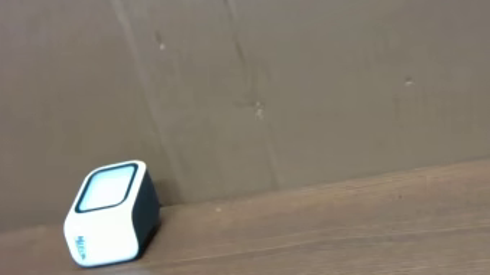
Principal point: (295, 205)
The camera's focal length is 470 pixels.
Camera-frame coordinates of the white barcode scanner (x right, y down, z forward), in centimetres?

(-21.5, 1.7, 55.0)

